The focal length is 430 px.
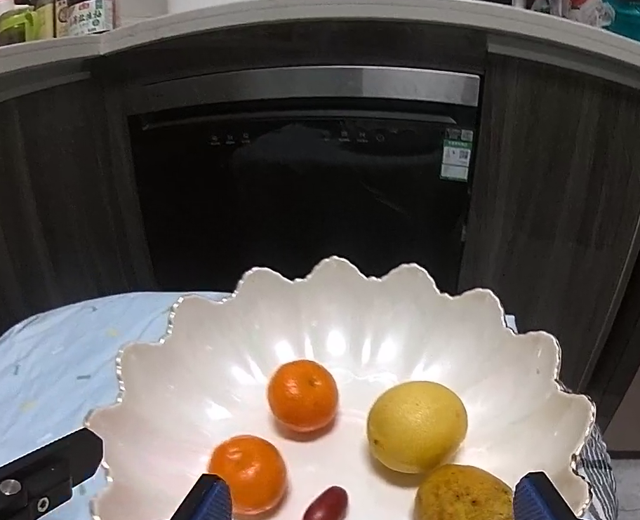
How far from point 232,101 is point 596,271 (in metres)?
0.698

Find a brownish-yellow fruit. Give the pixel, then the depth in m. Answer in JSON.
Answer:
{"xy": [467, 516], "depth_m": 0.161}

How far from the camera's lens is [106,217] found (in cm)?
74.7

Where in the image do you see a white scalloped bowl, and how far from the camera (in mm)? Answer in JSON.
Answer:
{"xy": [197, 363], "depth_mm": 297}

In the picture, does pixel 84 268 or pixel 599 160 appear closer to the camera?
pixel 599 160

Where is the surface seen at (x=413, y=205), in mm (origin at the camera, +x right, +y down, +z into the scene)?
(152, -93, 704)

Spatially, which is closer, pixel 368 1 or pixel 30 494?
pixel 30 494

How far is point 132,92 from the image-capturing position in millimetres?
684

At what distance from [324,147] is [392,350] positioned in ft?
1.457

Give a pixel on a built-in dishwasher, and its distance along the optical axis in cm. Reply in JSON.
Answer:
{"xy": [302, 187], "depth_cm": 72.4}

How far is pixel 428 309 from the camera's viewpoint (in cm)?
32.3

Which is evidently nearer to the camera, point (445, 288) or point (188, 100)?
point (188, 100)

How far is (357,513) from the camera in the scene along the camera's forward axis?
0.697ft

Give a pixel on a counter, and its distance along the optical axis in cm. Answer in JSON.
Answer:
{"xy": [295, 24], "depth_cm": 60.1}

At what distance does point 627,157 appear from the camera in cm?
57.8

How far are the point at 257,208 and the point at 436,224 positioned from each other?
0.306 m

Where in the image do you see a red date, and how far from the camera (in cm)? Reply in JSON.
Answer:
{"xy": [323, 511], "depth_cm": 19.9}

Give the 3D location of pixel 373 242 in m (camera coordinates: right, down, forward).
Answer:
(0.092, -0.031, 0.747)

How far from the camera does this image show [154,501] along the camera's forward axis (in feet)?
0.658

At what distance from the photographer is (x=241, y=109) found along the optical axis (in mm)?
678

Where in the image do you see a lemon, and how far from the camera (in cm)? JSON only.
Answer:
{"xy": [416, 426], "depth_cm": 21.2}

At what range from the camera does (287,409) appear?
25.5cm

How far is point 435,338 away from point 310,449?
0.417 feet
